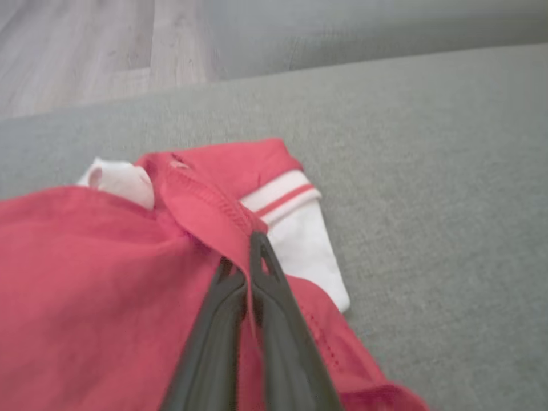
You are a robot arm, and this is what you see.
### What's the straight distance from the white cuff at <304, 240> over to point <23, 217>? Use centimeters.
That's roughly 12.5 cm.

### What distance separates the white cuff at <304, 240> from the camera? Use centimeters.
Estimated at 12.6 cm.

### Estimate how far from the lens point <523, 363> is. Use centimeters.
Estimated at 10.9 cm.

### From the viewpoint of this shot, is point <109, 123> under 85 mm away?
no

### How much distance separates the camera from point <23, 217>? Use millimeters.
I'd say 111 mm.

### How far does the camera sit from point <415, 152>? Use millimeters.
Roughly 178 mm.

